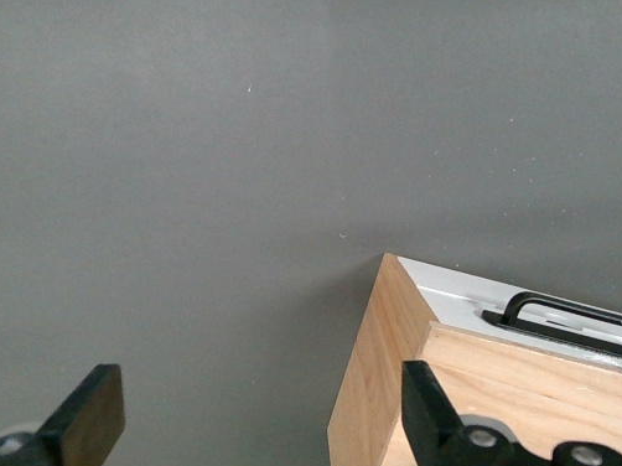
Query: Camera-wise, the oak cabinet at (383,386) or the point at (553,63), which is closer?
Result: The oak cabinet at (383,386)
Query: Is the camera more than 1000 millimeters away from the point at (346,371)? Write 1 for yes and 0 for no.
Result: 0
